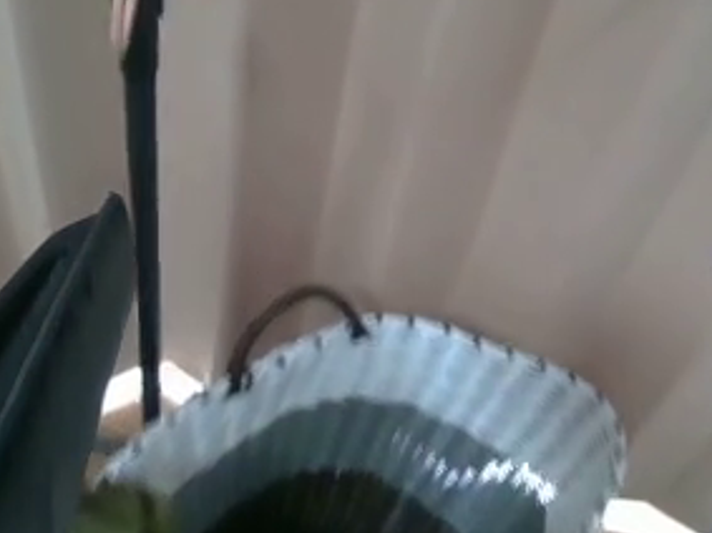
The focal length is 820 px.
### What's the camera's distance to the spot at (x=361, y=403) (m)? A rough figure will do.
0.94 metres, roughly.

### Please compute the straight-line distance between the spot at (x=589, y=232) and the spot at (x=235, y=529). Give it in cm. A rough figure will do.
About 55 centimetres apart.

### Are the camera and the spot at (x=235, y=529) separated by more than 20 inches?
Yep.

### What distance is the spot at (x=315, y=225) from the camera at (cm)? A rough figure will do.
Its depth is about 92 centimetres.

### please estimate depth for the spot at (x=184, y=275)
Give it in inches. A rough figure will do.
41 inches, roughly.

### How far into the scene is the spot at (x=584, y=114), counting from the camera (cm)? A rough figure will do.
Somewhere near 74 centimetres.

